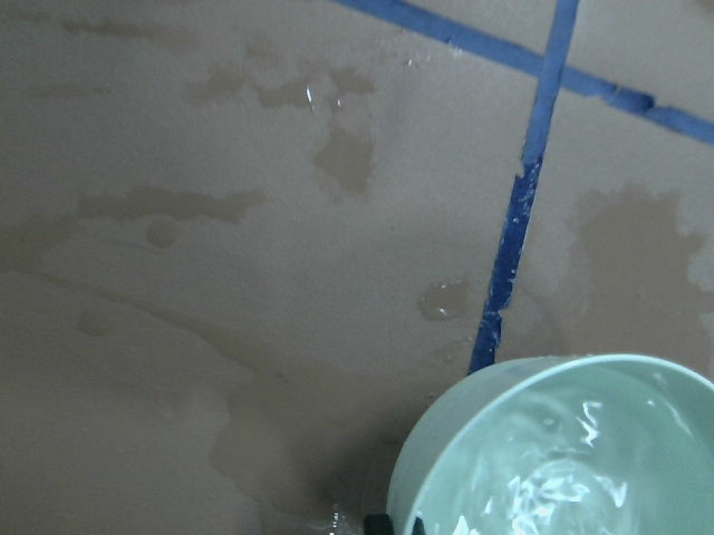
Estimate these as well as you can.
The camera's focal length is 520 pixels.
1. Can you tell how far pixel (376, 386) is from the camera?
7.8 in
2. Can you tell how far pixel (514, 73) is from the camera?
8.3 in
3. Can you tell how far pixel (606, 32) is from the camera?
8.6 in
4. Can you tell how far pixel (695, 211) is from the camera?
9.0 in
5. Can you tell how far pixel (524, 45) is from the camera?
8.3 in
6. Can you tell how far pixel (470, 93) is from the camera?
8.1 in
